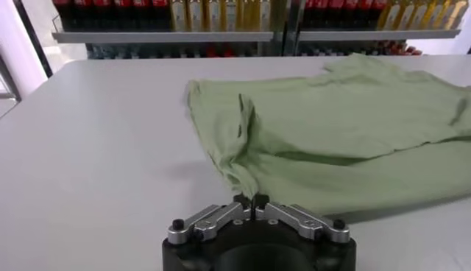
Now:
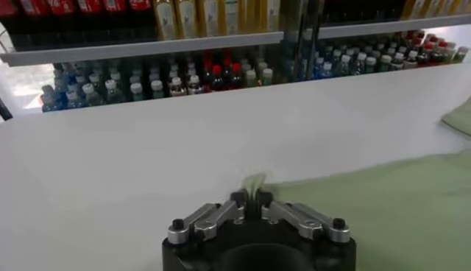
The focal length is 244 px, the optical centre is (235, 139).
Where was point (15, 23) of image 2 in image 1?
[66, 10]
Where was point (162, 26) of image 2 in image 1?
[175, 20]
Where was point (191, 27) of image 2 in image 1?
[198, 23]
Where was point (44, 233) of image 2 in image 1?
[96, 100]
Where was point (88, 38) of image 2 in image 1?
[118, 26]
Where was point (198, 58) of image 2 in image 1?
[203, 51]
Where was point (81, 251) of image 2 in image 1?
[114, 106]
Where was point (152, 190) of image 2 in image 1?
[152, 91]
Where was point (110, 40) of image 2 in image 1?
[134, 28]
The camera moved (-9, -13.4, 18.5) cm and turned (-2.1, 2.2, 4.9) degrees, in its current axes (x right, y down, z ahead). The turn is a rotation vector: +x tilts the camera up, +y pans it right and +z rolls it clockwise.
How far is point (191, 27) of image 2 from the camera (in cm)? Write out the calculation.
In image 1: (198, 23)
Lens distortion: small
With the camera's turn undone = (198, 23) rotated by (2.1, -2.2, -4.9) degrees = (177, 15)
Parallax in x = 177 - 191 = -14 px
Pixels from centre = 177 - 235 = -58 px
Depth = (focal length * move right - pixels from centre * move ahead) / parallax = (244 * (-9) - (-58) * 18.5) / (-14) = (-2196 - (-1073)) / (-14) = -1123 / (-14) = 80.2 cm
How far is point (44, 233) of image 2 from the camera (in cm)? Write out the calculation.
In image 1: (96, 100)
Lens distortion: small
With the camera's turn undone = (96, 100) rotated by (2.1, -2.2, -4.9) degrees = (79, 103)
Parallax in y = 103 - 233 = -130 px
Pixels from centre = 103 - 139 = -36 px
Depth = (focal length * move down - pixels from centre * move ahead) / parallax = (244 * (-13.4) - (-36) * 18.5) / (-130) = (-3269.6 - (-666)) / (-130) = -2603.6 / (-130) = 20.0 cm
